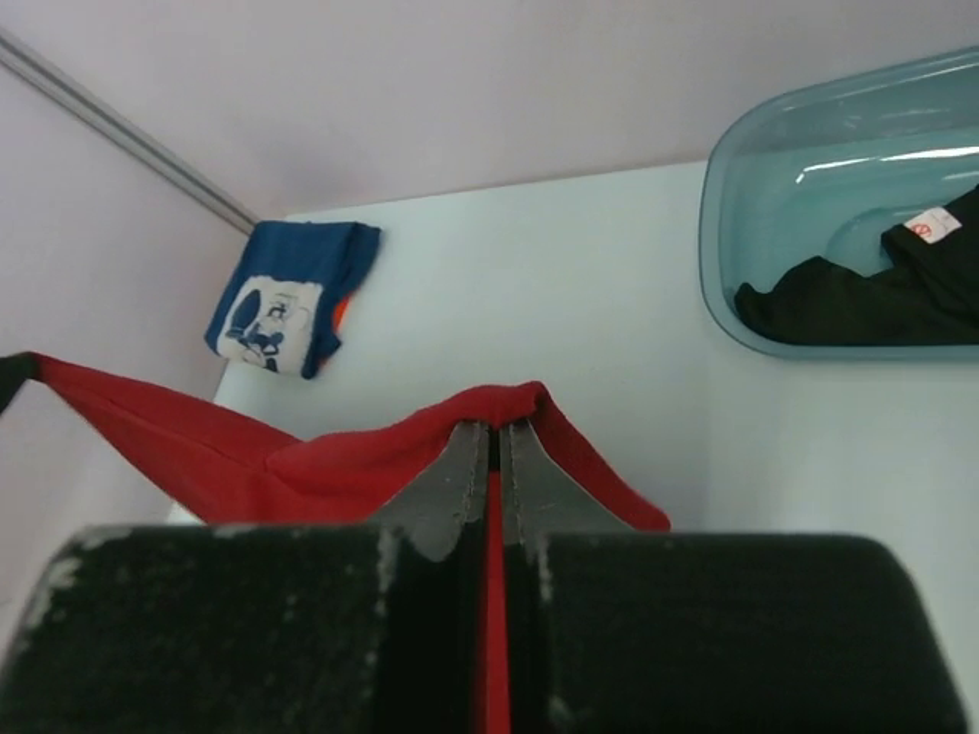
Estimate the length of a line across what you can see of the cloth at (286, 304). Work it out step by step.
Actual size ≈ 21.5 cm
Edge pixels: (261, 365), (319, 225)
Size in the image = sqrt((319 - 261)^2 + (365 - 225)^2) = 152 px
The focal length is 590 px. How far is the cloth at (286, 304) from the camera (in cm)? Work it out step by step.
Depth = focal length * actual size / size in the image = 590 * 21.5 / 152 = 83.5 cm
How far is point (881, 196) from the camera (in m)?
0.50
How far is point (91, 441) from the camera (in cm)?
78.7
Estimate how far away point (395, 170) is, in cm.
64.1
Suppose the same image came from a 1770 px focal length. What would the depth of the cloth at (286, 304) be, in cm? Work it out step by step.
Depth = focal length * actual size / size in the image = 1770 * 21.5 / 152 = 250.4 cm
